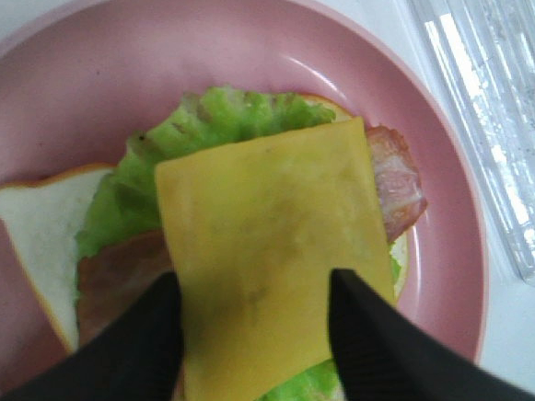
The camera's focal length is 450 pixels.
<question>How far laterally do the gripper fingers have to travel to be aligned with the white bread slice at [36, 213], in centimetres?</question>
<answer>Close to 6.2 centimetres to the left.</answer>
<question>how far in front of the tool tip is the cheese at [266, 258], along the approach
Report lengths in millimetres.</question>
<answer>About 12 millimetres.</answer>
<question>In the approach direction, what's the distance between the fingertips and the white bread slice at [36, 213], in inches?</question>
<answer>The white bread slice at [36, 213]: 0.7 inches.</answer>
